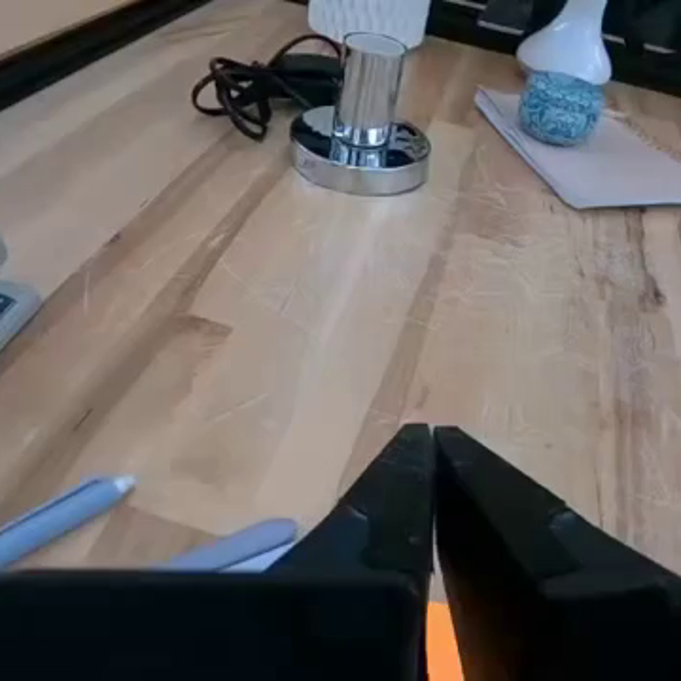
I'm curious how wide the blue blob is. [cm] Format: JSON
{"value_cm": 6.4}
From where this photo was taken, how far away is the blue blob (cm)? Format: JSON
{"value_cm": 46.1}
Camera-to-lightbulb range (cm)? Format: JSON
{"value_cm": 47.6}
